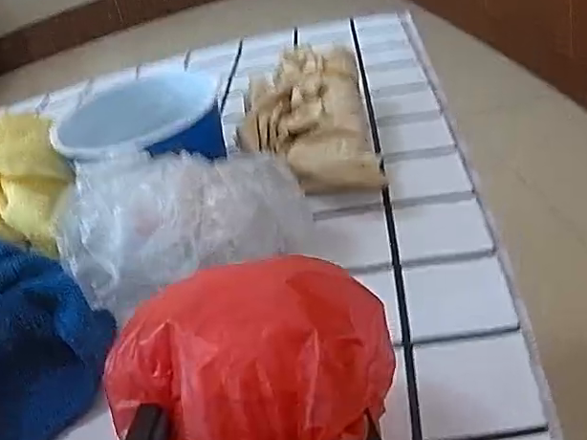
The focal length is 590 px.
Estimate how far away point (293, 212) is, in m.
0.212
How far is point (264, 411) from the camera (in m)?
0.100
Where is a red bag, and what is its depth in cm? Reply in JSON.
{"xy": [266, 363], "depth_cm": 10.2}
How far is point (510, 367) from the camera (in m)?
0.161
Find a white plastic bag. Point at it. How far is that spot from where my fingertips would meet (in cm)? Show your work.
Where the fingertips would meet: pixel (249, 433), depth ≈ 12.9 cm
White plastic bag: pixel (143, 221), depth ≈ 19.5 cm
Ahead = object depth - fingertip depth = 19.5 - 12.9 = 6.6 cm
Right of the fingertips ≈ -3.5 cm
Down from the fingertips ≈ -5.3 cm
Distance = sqrt(ahead^2 + right^2 + down^2) = sqrt(6.6^2 + (-3.5)^2 + (-5.3)^2) = 9.2 cm
